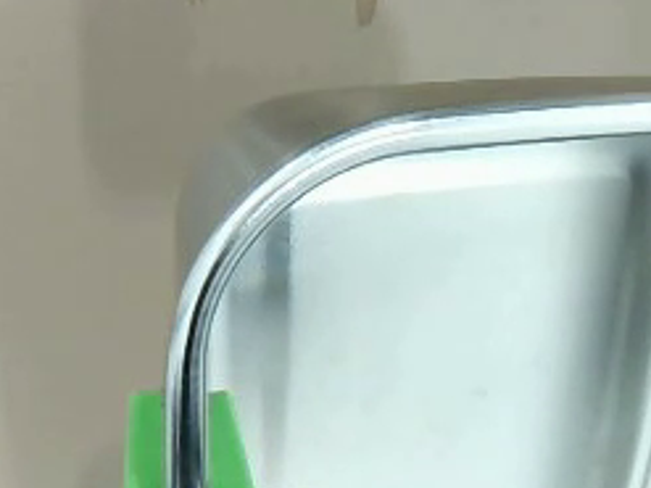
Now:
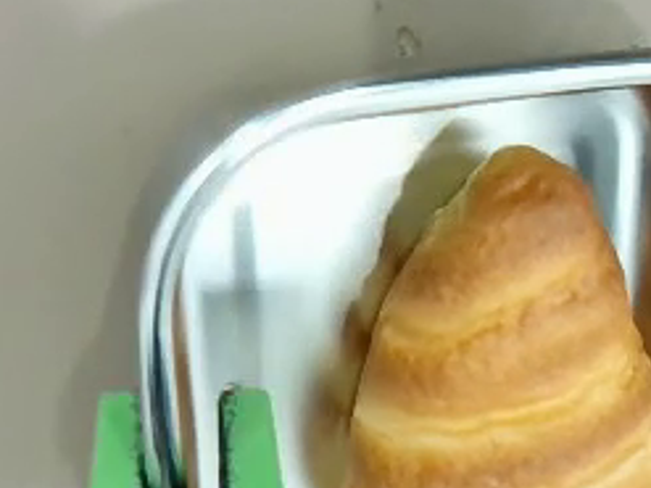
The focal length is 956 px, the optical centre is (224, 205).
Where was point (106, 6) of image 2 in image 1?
[6, 2]
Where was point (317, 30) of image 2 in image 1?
[136, 6]
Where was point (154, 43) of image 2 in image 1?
[36, 22]
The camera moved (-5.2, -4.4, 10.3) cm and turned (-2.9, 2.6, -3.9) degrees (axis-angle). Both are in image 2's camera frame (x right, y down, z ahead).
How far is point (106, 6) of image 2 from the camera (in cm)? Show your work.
Match in image 1: (6, 2)
Lens distortion: too large to triangulate
Depth ≈ 16.7 cm
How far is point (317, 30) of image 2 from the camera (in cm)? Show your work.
Match in image 1: (136, 6)
Lens distortion: small
With the camera's turn undone = (136, 6) rotated by (2.9, -2.6, 3.9) degrees = (106, -53)
Parallax in x = 106 − 317 = -211 px
Pixels from centre = 106 − 224 = -118 px
Depth = (focal length × move right − pixels from centre × move ahead) ÷ parallax = (956 × (-5.2) − (-118) × 10.3) ÷ (-211) = (-4971.2 − (-1215.4)) ÷ (-211) = -3755.8 ÷ (-211) = 17.8 cm
